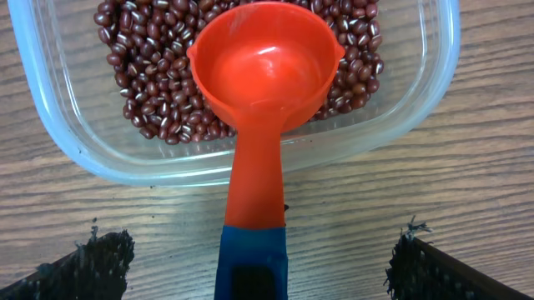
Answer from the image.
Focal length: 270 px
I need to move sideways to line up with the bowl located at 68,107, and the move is 0.074 m to the left.
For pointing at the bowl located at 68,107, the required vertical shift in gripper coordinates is up.
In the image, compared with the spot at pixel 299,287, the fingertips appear higher.
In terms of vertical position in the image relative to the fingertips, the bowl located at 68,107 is further up.
